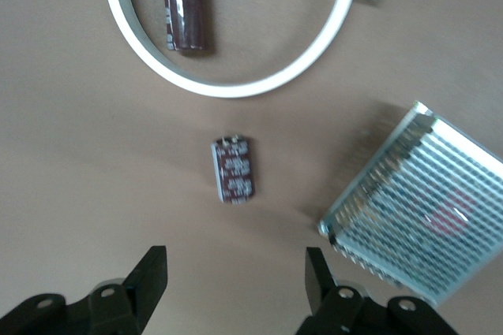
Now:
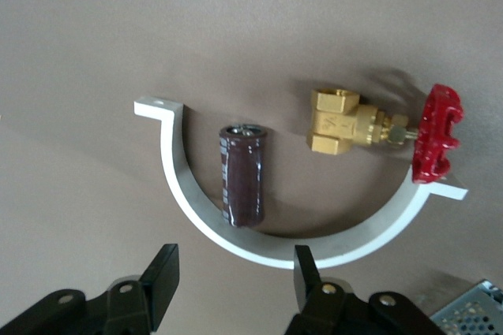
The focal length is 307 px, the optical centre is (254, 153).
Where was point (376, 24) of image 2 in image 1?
out of view
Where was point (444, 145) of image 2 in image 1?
out of view
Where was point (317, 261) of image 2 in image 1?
[260, 81]
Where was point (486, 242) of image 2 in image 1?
[414, 61]
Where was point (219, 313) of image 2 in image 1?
[173, 185]
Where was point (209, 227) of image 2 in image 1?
[153, 58]
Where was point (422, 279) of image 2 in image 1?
[363, 112]
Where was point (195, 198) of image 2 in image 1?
[139, 35]
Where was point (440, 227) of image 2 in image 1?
[372, 50]
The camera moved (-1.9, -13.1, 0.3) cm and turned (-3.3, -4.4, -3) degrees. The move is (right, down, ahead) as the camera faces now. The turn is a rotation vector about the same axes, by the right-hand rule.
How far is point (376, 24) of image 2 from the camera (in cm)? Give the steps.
Same point in image 1: out of view, so can't triangulate
Depth by eye ≈ 16.8 cm
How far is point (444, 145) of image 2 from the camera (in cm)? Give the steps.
Same point in image 1: out of view, so can't triangulate
Depth by eye ≈ 13.8 cm
